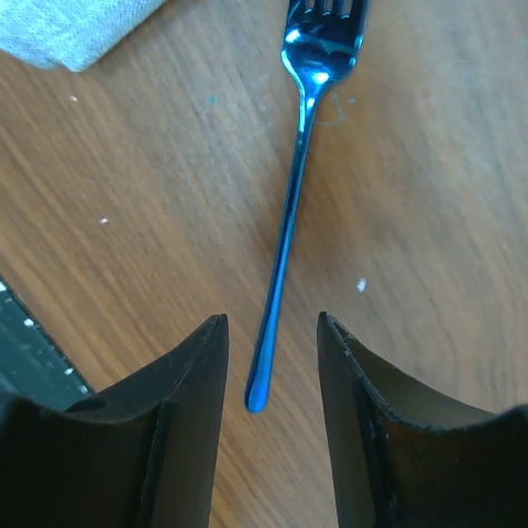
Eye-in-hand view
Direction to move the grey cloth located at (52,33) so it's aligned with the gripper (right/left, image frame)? Right.
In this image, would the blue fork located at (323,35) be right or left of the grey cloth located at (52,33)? Right.
